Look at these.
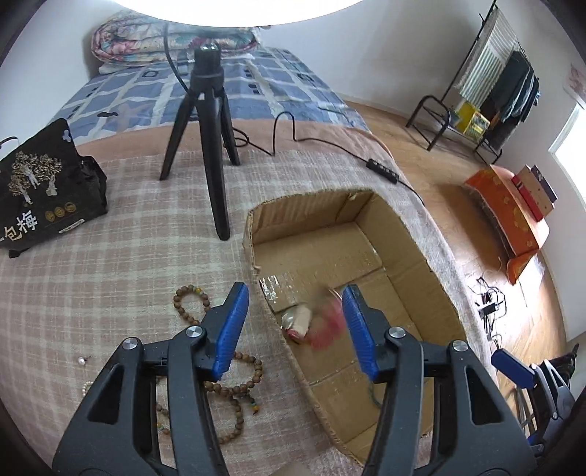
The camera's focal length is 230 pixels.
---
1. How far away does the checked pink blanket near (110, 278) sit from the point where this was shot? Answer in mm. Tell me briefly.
The checked pink blanket near (110, 278) appears at a camera distance of 179 millimeters.
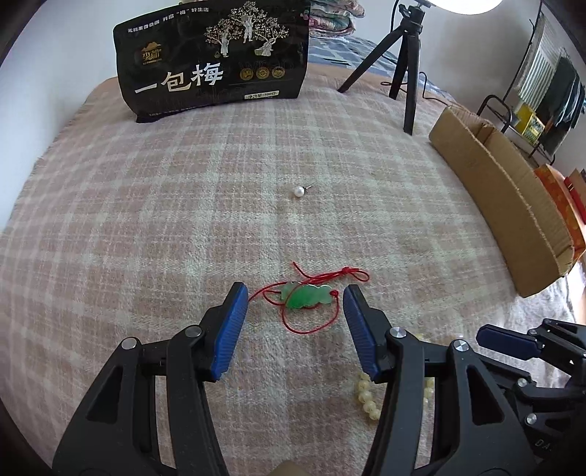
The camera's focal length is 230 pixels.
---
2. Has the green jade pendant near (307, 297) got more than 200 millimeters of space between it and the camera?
no
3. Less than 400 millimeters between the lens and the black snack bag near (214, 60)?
yes
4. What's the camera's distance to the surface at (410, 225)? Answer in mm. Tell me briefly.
The surface at (410, 225) has a depth from the camera of 172 millimeters.
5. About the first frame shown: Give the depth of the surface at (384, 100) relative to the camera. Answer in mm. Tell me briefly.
The surface at (384, 100) is at a depth of 1568 millimeters.
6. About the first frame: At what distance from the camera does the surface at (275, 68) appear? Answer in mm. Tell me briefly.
The surface at (275, 68) is at a depth of 730 millimeters.
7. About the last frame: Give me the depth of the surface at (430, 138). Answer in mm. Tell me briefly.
The distance from the camera to the surface at (430, 138) is 259 millimeters.
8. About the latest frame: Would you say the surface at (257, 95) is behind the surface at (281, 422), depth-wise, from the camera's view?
yes
